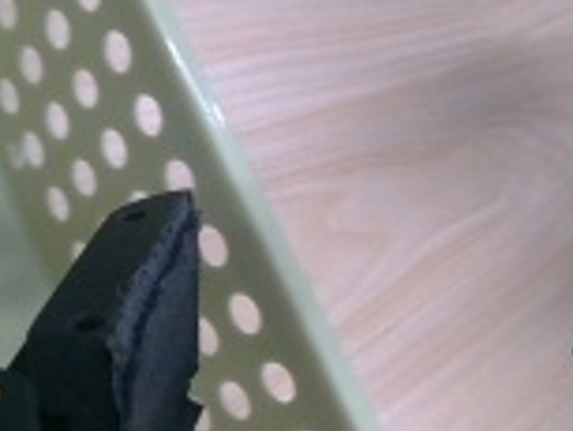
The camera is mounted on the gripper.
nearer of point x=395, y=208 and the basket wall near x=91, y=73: The basket wall near x=91, y=73
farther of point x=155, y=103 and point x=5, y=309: Point x=5, y=309
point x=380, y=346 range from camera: 10.8 inches
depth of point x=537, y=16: 16.3 inches
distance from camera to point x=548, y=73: 15.8 inches
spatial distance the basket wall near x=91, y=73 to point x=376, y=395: 5.7 inches
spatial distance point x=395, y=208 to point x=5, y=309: 5.8 inches
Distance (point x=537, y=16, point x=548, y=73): 1.4 inches
